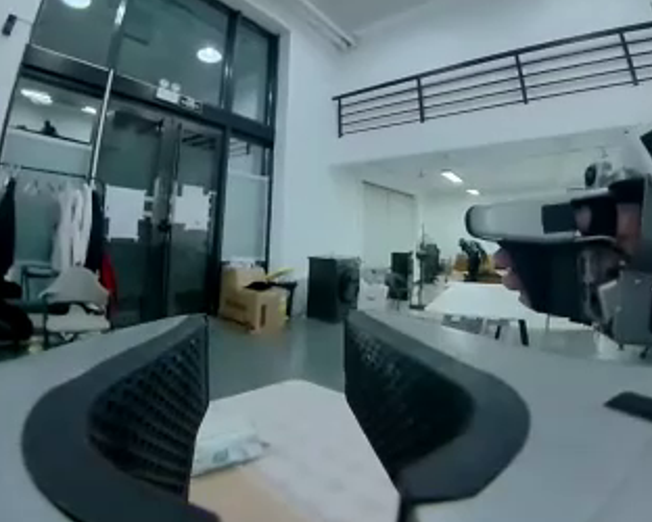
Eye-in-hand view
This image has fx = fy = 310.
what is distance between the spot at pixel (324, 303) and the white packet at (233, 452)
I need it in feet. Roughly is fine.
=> 14
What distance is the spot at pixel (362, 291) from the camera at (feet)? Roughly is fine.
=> 19
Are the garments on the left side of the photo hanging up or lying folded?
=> The garments on the left are hanging up.
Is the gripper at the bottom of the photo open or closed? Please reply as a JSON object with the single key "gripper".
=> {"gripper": "open"}
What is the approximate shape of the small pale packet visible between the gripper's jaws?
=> The packet is roughly rectangular.
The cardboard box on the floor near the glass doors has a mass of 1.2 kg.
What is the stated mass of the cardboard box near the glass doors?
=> 1.2 kg
